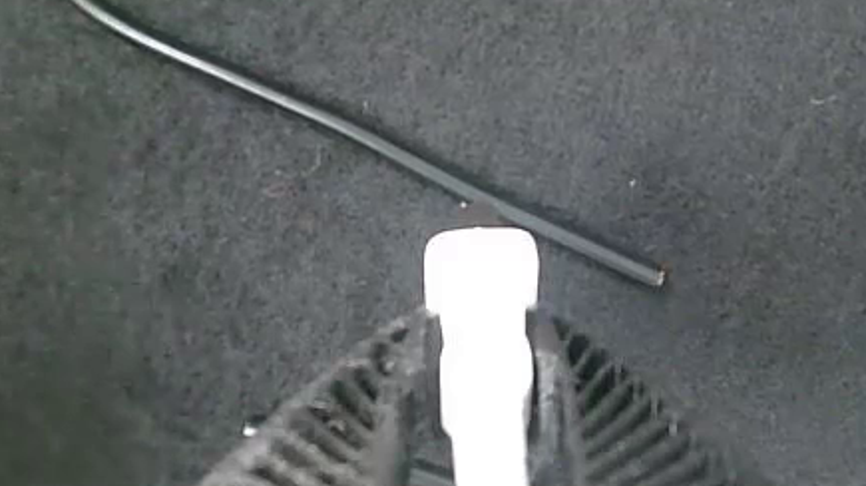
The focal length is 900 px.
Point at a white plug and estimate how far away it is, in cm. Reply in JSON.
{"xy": [480, 269], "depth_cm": 13.1}
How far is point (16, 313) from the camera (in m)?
0.17
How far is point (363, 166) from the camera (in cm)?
16.9
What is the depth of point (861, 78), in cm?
17.2
